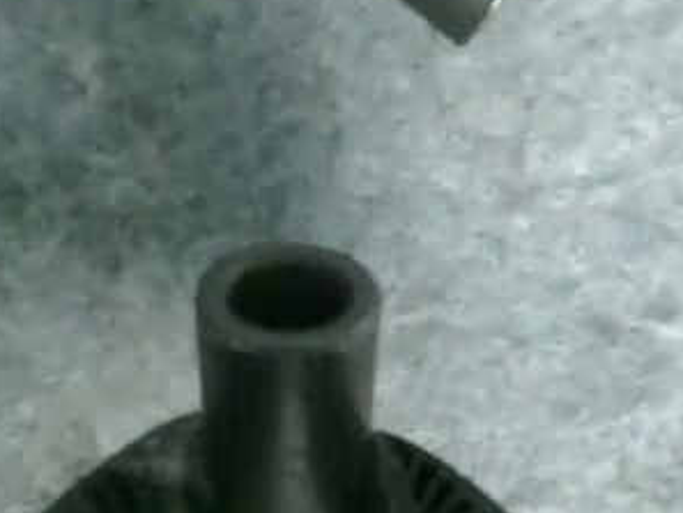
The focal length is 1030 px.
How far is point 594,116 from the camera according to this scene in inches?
6.45

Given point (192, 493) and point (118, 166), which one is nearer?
point (192, 493)

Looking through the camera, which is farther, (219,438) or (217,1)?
(217,1)

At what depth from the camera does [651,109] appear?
16.5cm

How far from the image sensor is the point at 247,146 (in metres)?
0.16

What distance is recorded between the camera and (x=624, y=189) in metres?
0.16

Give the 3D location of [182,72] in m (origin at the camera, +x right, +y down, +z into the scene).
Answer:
(-0.024, -0.028, 0.156)

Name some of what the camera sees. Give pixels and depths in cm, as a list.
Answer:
- dark sleeve (288,396): 10.0 cm

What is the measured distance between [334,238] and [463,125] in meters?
0.03

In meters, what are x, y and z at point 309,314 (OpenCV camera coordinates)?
(-0.003, 0.006, 0.112)

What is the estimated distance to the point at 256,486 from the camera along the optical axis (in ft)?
0.35

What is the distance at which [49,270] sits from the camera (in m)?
0.15

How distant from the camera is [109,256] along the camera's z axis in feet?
0.51

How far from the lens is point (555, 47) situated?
0.536 ft

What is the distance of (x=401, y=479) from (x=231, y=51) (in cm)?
7.4

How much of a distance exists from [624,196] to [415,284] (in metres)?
0.04

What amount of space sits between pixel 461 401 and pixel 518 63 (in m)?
0.05
